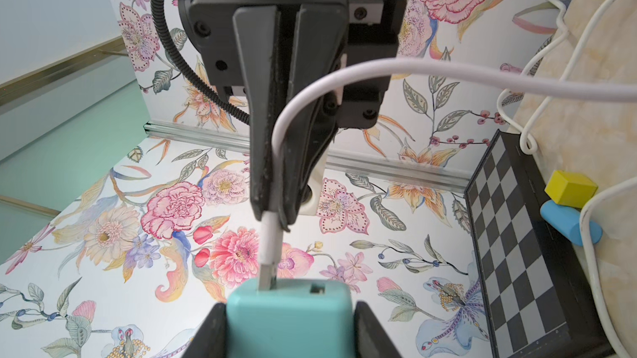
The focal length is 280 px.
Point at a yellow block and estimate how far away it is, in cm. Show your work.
Position in the image: (571, 189)
Edge pixels: (563, 205), (578, 173)
Span in the image = sqrt((578 - 563)**2 + (205 - 173)**2) = 35 px
Physical span ~ 3.9 cm
Depth = focal length * physical span / span in the image = 280 * 3.9 / 35 = 31.2 cm
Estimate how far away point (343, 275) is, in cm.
54.6
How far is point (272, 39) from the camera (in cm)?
10.4
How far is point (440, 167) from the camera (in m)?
0.718
